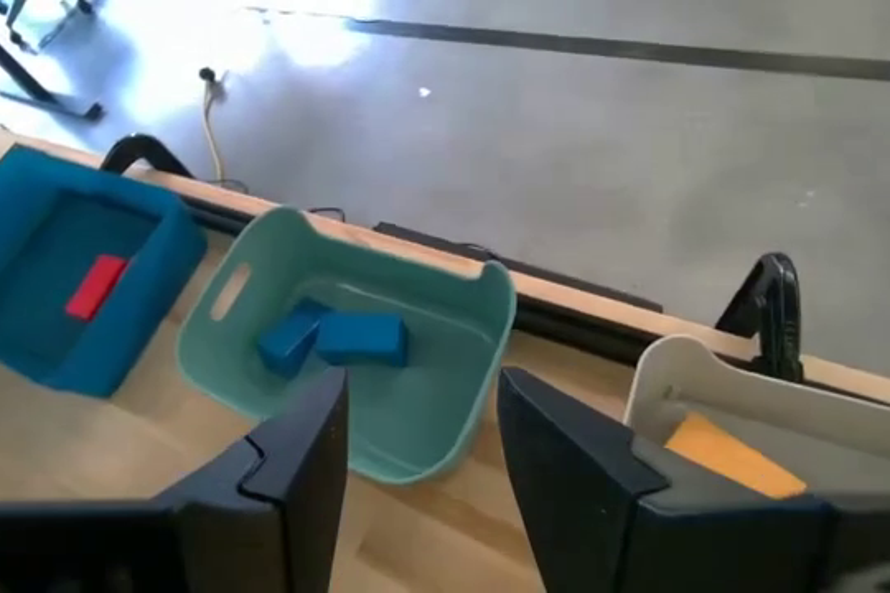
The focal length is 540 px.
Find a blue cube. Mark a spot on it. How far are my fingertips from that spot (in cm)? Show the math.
Where the fingertips would meet: pixel (431, 389), depth ≈ 10.9 cm
Blue cube: pixel (360, 336), depth ≈ 37.7 cm
Ahead = object depth - fingertip depth = 37.7 - 10.9 = 26.8 cm
Right of the fingertips ≈ -2.4 cm
Down from the fingertips ≈ 0.9 cm
Distance = √(ahead² + right² + down²) = √(26.8² + (-2.4)² + 0.9²) = 26.9 cm
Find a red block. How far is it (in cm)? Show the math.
Pixel: (99, 280)
Opposite edges: (76, 317), (115, 257)
Span in pixels = √((115 - 76)² + (317 - 257)²) = 72 px
Actual span ≈ 6.1 cm
Distance = focal length · actual span / span in pixels = 540 · 6.1 / 72 = 45.8 cm
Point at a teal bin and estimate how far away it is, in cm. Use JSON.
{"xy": [419, 402], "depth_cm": 37.7}
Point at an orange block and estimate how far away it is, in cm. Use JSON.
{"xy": [701, 442], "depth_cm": 29.3}
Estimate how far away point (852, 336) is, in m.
1.101
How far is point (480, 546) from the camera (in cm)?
33.0
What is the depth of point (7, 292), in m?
0.553
